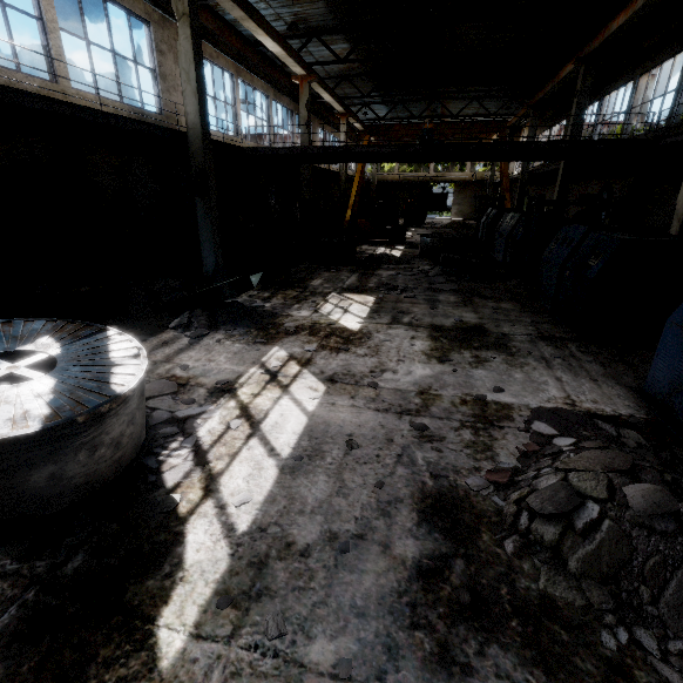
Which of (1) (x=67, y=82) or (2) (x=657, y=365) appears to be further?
(1) (x=67, y=82)

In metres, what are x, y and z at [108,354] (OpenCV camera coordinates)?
(-2.27, 0.14, 3.60)

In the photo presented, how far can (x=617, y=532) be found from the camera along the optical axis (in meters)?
2.65

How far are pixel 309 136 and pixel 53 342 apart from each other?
18694 millimetres

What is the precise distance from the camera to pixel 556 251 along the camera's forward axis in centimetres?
894

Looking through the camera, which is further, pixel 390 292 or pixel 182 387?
pixel 390 292

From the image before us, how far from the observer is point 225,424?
13.9 feet

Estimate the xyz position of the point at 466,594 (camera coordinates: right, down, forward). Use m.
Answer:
(0.81, 1.65, 2.45)

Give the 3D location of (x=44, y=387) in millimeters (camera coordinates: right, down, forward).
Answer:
(-2416, 379, 2986)

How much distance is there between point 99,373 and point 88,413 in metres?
0.63

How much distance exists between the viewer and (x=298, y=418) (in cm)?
437

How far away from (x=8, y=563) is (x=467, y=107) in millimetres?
40131

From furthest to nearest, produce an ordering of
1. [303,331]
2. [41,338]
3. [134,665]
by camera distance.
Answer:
[303,331] > [41,338] > [134,665]

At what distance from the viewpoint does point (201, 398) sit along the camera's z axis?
4.76 m

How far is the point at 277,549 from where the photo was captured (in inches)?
108

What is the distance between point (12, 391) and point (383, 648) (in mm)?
3221

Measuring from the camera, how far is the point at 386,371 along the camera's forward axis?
5595 mm

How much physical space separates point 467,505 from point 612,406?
2849 millimetres

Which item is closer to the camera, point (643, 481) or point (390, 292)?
point (643, 481)

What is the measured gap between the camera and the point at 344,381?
5.25m

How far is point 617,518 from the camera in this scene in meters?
2.70

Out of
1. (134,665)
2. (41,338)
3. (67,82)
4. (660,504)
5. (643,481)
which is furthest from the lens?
(67,82)

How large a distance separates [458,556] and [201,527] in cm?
196
